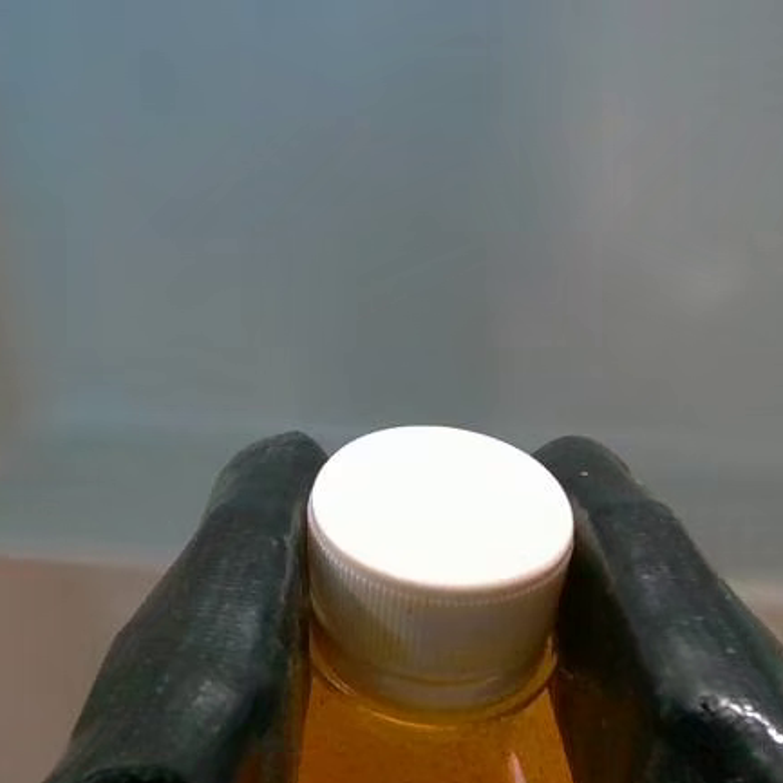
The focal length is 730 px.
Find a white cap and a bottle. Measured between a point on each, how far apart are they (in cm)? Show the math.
White cap: at (440, 528), depth ≈ 7.3 cm
Bottle: at (433, 764), depth ≈ 7.7 cm
Difference across the image ≈ 2.6 cm
Depth difference = 7.7 - 7.3 = 0.4 cm
Total distance = √(difference across the image² + depth difference²) = √(2.6² + 0.4²) = 2.6 cm
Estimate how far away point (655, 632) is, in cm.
6.1
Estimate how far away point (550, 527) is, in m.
0.073
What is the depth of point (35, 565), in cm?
21.4
